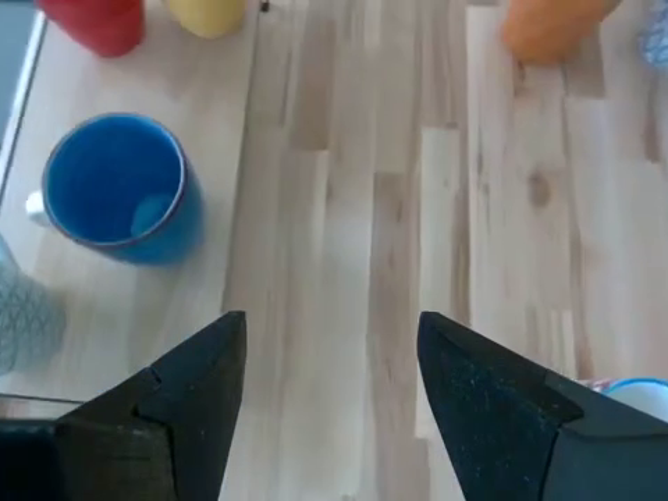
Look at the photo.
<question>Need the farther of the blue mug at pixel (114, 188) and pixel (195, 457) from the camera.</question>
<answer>the blue mug at pixel (114, 188)</answer>
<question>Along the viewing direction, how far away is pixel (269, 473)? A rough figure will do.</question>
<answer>36 centimeters</answer>
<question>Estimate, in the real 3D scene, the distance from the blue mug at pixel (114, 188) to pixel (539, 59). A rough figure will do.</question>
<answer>41 centimeters</answer>
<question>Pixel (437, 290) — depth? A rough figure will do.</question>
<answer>40 centimeters</answer>
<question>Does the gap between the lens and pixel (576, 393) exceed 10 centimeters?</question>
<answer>nope</answer>
